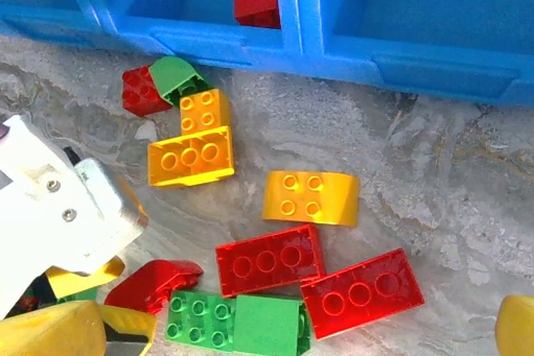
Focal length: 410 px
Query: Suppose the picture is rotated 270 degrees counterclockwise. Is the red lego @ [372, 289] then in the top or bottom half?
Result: bottom
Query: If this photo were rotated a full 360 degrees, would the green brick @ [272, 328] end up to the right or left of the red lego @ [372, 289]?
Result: left
